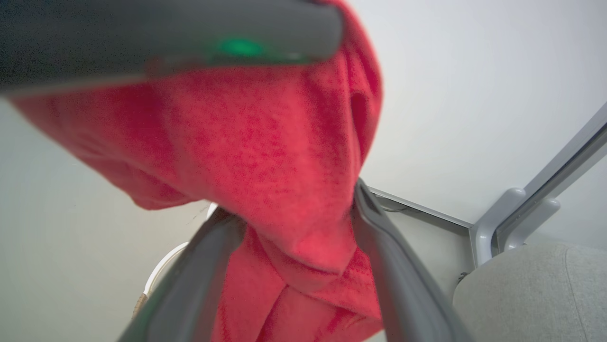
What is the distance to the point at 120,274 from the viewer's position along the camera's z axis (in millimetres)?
533

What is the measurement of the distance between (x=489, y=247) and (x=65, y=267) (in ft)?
3.538

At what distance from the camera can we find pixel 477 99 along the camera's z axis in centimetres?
45.5

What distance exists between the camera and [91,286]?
506mm

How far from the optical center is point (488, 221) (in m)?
0.602

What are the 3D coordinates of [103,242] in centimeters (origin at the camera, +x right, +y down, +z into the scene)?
(-52.0, 19.0, 58.6)

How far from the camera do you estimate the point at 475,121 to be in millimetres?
480

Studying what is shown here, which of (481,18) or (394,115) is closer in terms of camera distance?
(481,18)

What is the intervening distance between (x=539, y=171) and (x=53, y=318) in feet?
3.611

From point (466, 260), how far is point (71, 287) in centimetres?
101.2

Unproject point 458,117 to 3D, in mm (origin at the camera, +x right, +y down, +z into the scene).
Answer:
(340, -112, 491)

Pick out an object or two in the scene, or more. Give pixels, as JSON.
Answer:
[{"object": "hanging red cloth", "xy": [285, 166]}]

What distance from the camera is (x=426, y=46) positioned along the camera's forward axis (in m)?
0.441

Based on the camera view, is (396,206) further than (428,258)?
Yes

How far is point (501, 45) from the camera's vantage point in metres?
0.390

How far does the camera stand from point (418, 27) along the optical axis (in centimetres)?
42.7

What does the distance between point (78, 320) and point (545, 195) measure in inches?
42.19

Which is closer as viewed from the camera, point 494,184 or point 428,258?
point 494,184
